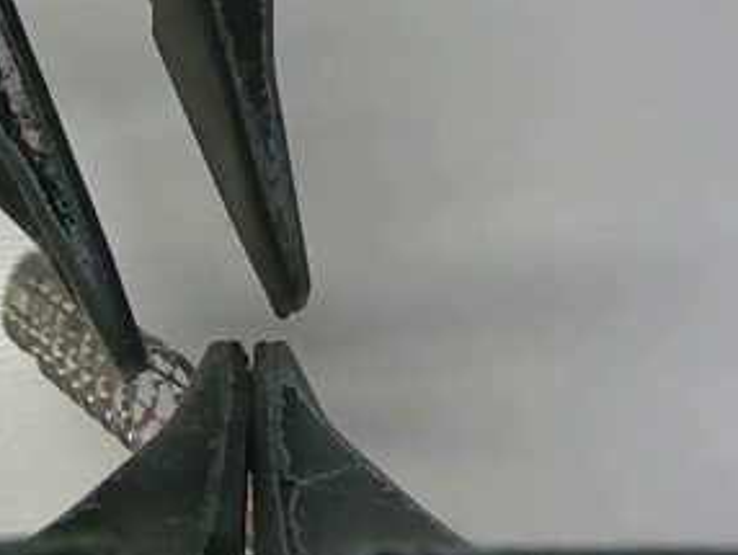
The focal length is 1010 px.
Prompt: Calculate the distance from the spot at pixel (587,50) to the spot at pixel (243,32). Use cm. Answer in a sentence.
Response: A string stretched from the spot at pixel (587,50) to the spot at pixel (243,32) would measure 26.9 cm.

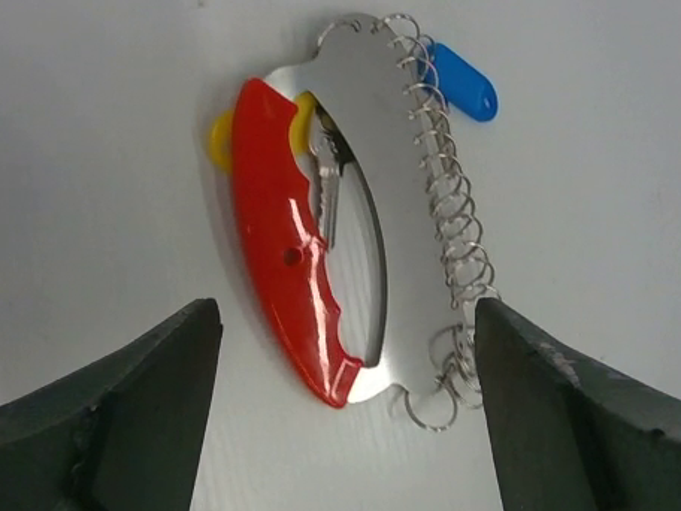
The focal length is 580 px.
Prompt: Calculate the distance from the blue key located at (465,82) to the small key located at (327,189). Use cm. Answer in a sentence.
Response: A string stretched from the blue key located at (465,82) to the small key located at (327,189) would measure 8.5 cm.

